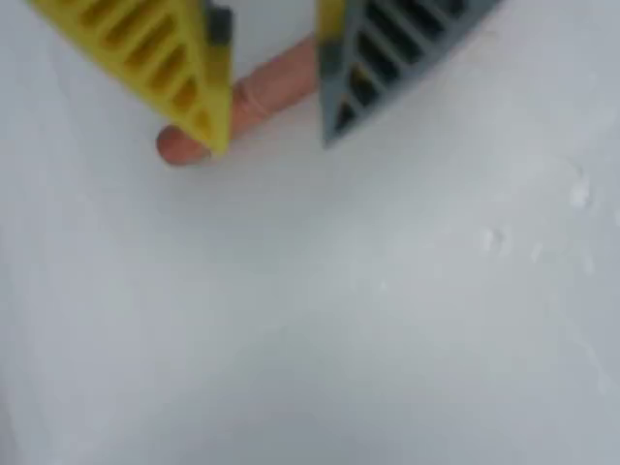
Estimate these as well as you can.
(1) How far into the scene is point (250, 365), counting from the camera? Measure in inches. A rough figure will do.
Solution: It's 7 inches away.
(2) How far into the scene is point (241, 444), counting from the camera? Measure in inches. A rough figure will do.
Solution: It's 7 inches away.
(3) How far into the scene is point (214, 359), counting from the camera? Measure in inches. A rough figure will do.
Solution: It's 7 inches away.
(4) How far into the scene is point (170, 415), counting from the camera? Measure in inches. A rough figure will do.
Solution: It's 7 inches away.
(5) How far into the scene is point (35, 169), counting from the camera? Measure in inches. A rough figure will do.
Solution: It's 7 inches away.
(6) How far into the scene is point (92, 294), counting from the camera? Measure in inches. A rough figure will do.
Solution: It's 7 inches away.
